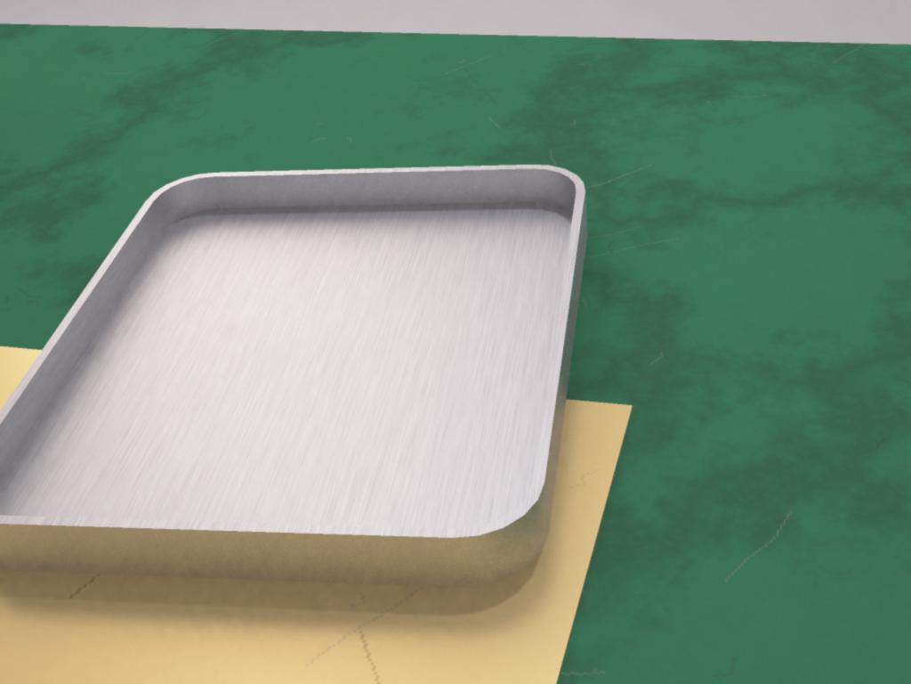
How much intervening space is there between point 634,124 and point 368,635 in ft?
0.717

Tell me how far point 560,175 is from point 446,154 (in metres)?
0.060

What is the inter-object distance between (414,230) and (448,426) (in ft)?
0.291

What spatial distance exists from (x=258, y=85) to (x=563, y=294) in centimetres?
20.5

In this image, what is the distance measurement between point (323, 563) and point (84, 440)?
78mm

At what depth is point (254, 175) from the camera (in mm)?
368

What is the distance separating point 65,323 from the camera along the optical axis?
0.313m

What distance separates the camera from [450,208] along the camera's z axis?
361mm

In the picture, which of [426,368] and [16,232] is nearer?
[426,368]

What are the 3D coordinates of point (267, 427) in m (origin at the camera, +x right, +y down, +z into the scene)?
(-0.043, 0.020, 0.288)

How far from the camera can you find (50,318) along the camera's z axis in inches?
13.55

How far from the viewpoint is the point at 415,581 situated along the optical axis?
0.246 m

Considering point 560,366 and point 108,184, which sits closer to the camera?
point 560,366

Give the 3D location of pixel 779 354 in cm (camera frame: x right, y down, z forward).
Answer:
(7.7, 0.3, 29.5)

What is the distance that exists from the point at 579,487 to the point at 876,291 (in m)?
0.102

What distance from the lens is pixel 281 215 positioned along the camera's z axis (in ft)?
1.208

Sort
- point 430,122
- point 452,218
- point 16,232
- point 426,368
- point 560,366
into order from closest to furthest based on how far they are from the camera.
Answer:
point 560,366, point 426,368, point 452,218, point 16,232, point 430,122

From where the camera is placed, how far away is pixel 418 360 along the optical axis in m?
0.302

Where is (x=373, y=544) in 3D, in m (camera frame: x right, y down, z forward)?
(-0.016, 0.039, 0.241)

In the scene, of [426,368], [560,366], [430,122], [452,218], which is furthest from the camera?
[430,122]

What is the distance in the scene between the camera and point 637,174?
1.226 feet

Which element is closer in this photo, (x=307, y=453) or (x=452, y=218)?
(x=307, y=453)

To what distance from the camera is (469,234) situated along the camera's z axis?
0.348 meters
